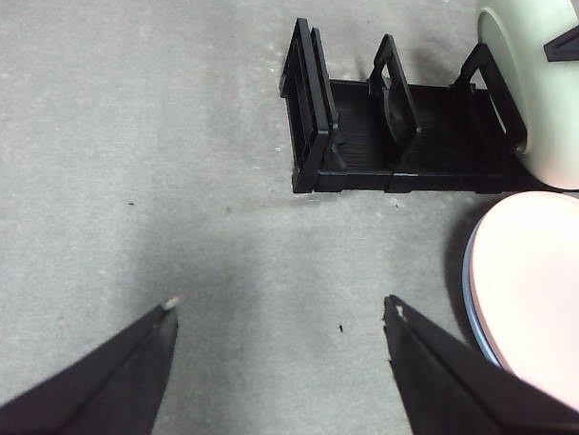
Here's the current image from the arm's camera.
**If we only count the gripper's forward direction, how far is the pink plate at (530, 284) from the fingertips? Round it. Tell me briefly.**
8 inches.

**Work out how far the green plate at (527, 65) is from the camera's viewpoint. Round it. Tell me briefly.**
Roughly 11 inches from the viewpoint.

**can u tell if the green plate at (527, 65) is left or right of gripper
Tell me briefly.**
Right!

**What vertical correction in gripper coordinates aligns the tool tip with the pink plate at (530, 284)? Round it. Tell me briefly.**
Go 4 inches down.

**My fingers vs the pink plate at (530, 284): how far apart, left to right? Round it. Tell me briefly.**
Probably 8 inches right.

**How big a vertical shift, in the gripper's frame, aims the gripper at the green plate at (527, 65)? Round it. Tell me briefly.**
It's 2 inches up.

